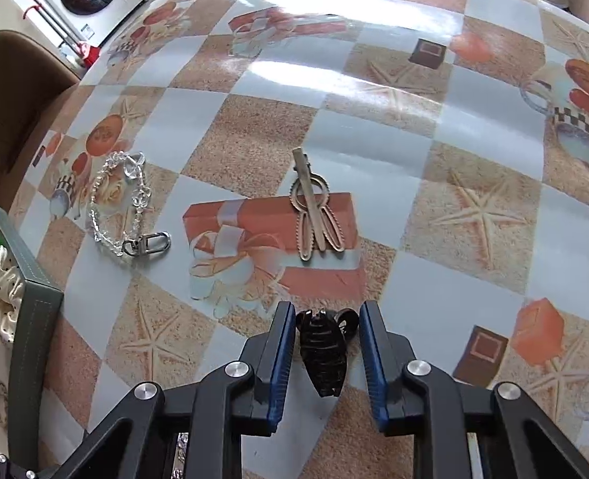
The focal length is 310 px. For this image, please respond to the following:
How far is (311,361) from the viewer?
0.112m

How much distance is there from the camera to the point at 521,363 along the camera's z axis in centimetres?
10.1

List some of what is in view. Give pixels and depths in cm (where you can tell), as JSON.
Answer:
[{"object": "gold clip", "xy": [316, 214], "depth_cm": 14.4}, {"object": "black hair clip", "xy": [324, 356], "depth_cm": 11.1}, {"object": "crystal chain", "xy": [123, 214]}, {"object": "worktop", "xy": [373, 134], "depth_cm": 15.0}]

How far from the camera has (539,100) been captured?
128 mm

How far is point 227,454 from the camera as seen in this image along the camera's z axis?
0.163 feet

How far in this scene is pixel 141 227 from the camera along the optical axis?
17.1 cm

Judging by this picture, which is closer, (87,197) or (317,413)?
(317,413)

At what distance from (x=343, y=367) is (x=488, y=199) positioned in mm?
103

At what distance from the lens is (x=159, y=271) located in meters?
0.160

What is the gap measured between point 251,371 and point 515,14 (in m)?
0.290

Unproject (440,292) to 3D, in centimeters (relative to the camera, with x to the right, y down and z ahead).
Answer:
(6.3, 2.4, 12.1)

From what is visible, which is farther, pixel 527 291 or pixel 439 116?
pixel 439 116

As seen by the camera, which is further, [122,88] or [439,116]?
[122,88]

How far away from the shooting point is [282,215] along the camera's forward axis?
15.0cm

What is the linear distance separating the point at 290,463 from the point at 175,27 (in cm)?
36.0

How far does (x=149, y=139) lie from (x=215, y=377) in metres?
0.180

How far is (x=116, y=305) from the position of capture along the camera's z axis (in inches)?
6.37

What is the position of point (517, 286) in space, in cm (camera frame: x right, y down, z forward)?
(10.1, 2.2, 11.1)
